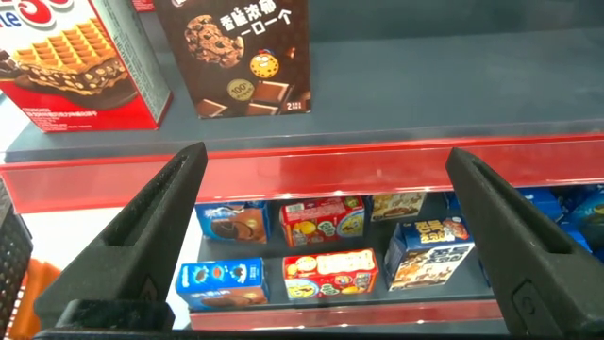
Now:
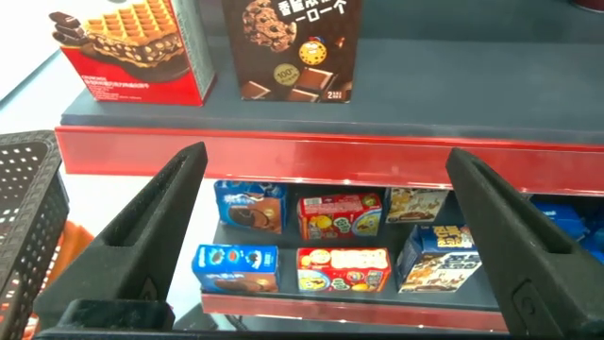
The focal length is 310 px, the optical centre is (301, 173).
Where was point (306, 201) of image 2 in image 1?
[288, 208]
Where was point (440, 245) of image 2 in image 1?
[423, 241]
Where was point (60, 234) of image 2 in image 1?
[24, 273]
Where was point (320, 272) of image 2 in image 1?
[307, 280]
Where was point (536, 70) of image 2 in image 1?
[497, 61]
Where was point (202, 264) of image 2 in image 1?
[186, 284]
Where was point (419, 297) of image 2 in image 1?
[410, 294]
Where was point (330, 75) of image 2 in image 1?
[286, 86]
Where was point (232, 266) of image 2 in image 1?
[217, 283]
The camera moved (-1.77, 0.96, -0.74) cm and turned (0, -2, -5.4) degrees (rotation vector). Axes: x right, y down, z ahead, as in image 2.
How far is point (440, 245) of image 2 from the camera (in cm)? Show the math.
Match in image 1: (423, 241)
Lens distortion: small
With the camera's turn undone = (423, 241) rotated by (0, 2, 5.4) degrees = (429, 254)
Shift in x = 429 - 440 = -11 px
Pixels from centre = 429 - 301 = 128 px
Depth = (focal length * move right - pixels from centre * move ahead) / shift = (310 * (-1.77) - 128 * (-0.74)) / (-11) = (-548.7 - (-94.72)) / (-11) = -453.98 / (-11) = 41.3 cm
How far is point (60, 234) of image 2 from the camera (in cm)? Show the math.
Match in image 1: (24, 273)
Lens distortion: small
With the camera's turn undone = (24, 273) rotated by (0, 2, 5.4) degrees = (35, 245)
Shift in x = 35 - 60 = -25 px
Pixels from centre = 35 - 301 = -266 px
Depth = (focal length * move right - pixels from centre * move ahead) / shift = (310 * (-1.77) - (-266) * (-0.74)) / (-25) = (-548.7 - 196.84) / (-25) = -745.54 / (-25) = 29.8 cm
